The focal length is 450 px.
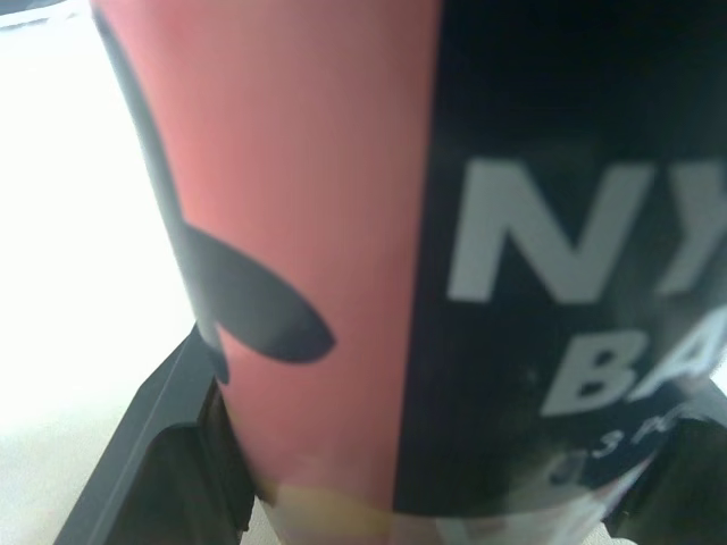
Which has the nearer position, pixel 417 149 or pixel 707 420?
pixel 417 149

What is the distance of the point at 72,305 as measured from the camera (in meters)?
0.137

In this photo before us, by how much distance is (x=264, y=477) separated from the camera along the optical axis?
0.063 meters

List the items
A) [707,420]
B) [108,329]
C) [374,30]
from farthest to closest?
[108,329]
[707,420]
[374,30]

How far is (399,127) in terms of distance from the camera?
3.5cm

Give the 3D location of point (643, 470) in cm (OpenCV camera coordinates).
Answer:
(3.8, 2.7, 6.1)

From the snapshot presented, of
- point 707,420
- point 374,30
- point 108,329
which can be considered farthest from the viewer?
point 108,329

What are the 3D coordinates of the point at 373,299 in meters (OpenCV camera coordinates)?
(0.001, 0.003, 0.043)

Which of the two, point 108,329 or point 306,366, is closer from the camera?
point 306,366

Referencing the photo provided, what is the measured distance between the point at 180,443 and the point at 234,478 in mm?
12

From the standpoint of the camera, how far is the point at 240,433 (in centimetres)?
6.1

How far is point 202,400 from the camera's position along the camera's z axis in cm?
6.0

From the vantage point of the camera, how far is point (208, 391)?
6.1 cm

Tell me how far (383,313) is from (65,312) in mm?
131

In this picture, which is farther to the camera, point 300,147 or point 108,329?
point 108,329

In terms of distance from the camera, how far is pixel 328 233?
40mm

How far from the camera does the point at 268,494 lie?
0.065 meters

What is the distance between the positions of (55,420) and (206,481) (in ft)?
0.225

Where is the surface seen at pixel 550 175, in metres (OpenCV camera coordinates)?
(0.015, -0.008, 0.036)

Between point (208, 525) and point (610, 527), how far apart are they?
0.199 ft

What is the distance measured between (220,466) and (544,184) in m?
0.055

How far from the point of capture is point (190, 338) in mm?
69
